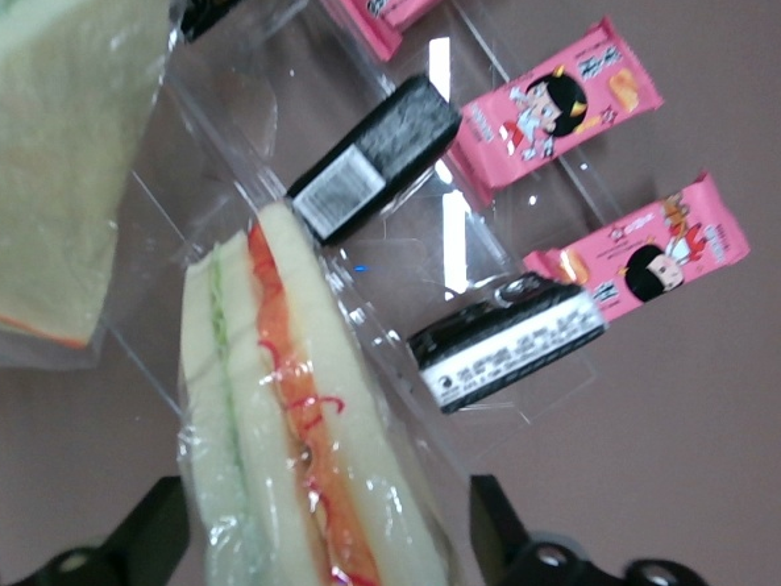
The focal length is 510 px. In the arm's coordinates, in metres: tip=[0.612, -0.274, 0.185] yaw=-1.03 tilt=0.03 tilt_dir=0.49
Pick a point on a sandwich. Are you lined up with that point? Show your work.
Sandwich: at (294, 441)
Where the gripper would land: (333, 483)
Error right in the picture ≈ -0.007 m
Error up in the picture ≈ 0.024 m
Picture right, in the arm's axes = (cos(yaw), sin(yaw)) = (cos(-1.03), sin(-1.03)) = (0.515, -0.857)
Picture up, in the arm's axes = (-sin(yaw), cos(yaw)) = (0.857, 0.515)
Move = error right × picture right + error up × picture up = -0.007 × (0.515, -0.857) + 0.024 × (0.857, 0.515) = (0.017, 0.018) m
Target = tip + move = (0.612, -0.274) + (0.017, 0.018) = (0.629, -0.256) m
Distance to move = √(0.017² + 0.018²) = 0.025 m
Lined up (within 0.02 m)? 0.025 ≥ 0.02, so no
